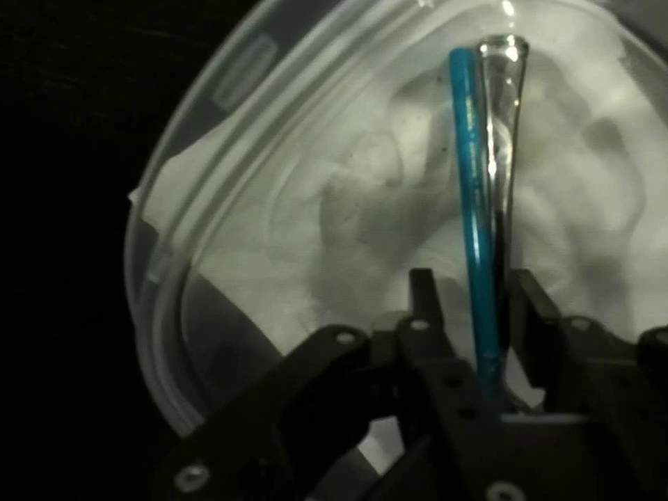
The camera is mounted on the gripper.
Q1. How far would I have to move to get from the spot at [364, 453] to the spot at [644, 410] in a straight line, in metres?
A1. 0.151 metres

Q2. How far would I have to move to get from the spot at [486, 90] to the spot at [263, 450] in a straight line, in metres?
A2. 0.121 metres

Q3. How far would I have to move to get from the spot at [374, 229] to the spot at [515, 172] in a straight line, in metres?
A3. 0.054 metres

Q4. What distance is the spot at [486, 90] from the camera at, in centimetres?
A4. 15.4 centimetres

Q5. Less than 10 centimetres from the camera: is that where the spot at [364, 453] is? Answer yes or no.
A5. no

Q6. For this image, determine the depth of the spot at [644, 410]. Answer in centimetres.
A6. 8.6 centimetres

